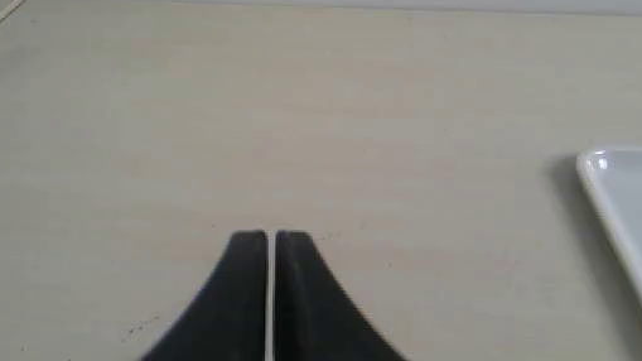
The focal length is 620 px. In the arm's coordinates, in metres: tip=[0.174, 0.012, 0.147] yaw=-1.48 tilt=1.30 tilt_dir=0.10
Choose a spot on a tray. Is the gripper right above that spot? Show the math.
Tray: at (626, 213)
Going straight down, the gripper lands: below the image
Offset right in the image: about 0.213 m
Offset up in the image: about 0.199 m
Image right, in the arm's axes = (cos(yaw), sin(yaw)) = (cos(-1.48), sin(-1.48)) = (0.091, -0.996)
Image up, in the arm's axes = (-sin(yaw), cos(yaw)) = (0.996, 0.091)
Move = offset right * image right + offset up * image up = 0.213 * (0.091, -0.996) + 0.199 * (0.996, 0.091) = (0.218, -0.194) m
New position = tip + move = (0.174, 0.012) + (0.218, -0.194) = (0.392, -0.182) m
Distance to move = sqrt(0.218^2 + (-0.194)^2) = 0.292 m
Lined up (within 0.02 m)? 0.292 >= 0.02, so no
